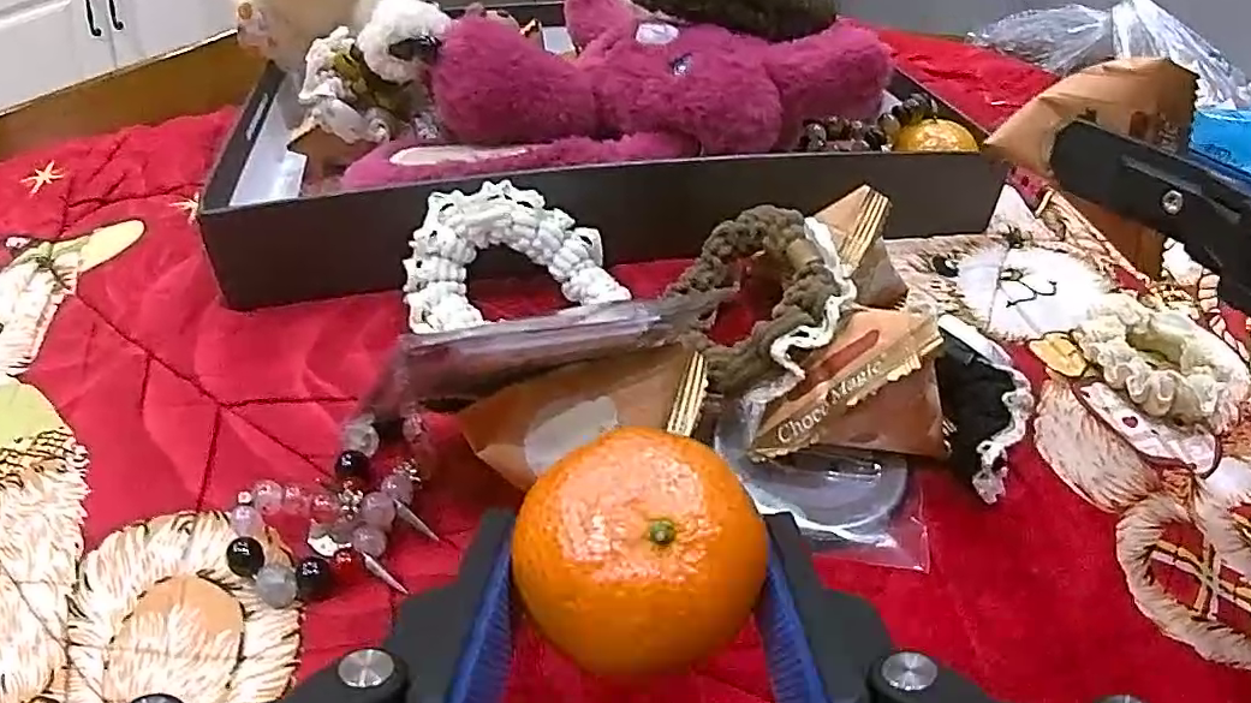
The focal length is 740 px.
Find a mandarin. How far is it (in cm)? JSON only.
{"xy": [639, 552], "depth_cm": 9.4}
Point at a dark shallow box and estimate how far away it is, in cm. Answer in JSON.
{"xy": [279, 248], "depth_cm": 21.8}
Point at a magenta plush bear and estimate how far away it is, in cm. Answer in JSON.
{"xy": [647, 85], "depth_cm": 26.2}
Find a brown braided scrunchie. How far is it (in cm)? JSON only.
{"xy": [760, 232], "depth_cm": 21.9}
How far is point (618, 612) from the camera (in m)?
0.09
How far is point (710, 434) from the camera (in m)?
0.19
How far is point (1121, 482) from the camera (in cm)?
18.7
